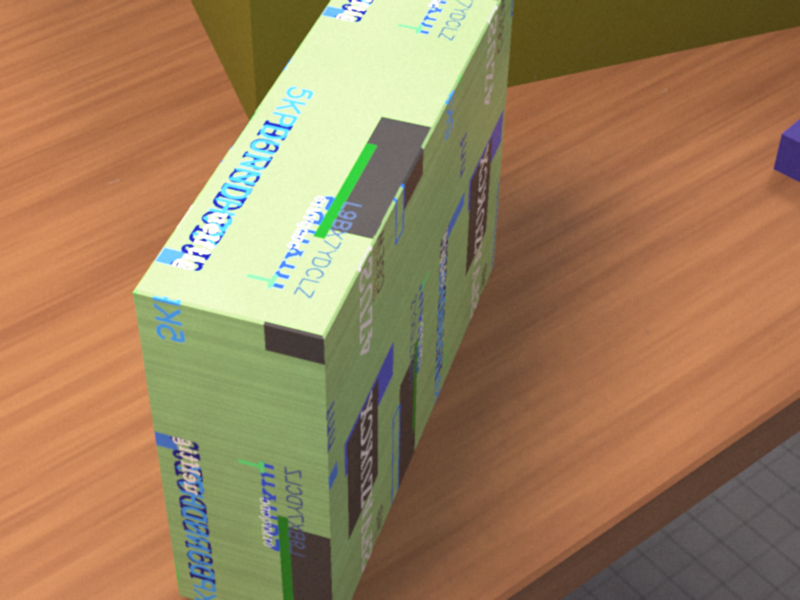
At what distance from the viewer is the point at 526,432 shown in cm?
57.7

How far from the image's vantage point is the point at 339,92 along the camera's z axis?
48.8cm

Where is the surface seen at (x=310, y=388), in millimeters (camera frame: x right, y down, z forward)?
(-26, 25, 421)

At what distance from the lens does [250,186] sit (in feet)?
1.482

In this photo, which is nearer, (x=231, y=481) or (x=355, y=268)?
(x=355, y=268)

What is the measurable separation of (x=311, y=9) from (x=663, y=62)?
198 millimetres

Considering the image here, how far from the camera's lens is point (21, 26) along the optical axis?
2.554 feet

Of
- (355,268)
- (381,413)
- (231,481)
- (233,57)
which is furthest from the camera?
(233,57)

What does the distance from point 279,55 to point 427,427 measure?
0.670 ft

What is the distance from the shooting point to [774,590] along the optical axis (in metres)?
1.607

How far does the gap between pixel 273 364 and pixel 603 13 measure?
379 millimetres

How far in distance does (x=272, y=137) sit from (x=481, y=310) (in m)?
0.183

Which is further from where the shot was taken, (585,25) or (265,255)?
(585,25)

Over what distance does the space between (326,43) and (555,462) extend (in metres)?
0.182

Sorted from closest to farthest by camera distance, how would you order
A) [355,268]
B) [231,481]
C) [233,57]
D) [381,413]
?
[355,268] < [231,481] < [381,413] < [233,57]

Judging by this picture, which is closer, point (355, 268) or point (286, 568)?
point (355, 268)

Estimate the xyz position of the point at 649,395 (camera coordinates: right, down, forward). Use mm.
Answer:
(100, 38, 592)

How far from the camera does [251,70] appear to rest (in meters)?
0.688

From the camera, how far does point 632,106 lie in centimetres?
73.4

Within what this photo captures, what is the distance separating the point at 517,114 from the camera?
728 mm

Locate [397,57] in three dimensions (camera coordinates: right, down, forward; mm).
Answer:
(-1, -83, 503)

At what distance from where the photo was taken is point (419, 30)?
20.28 inches

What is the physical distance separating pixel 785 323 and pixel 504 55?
0.565 feet
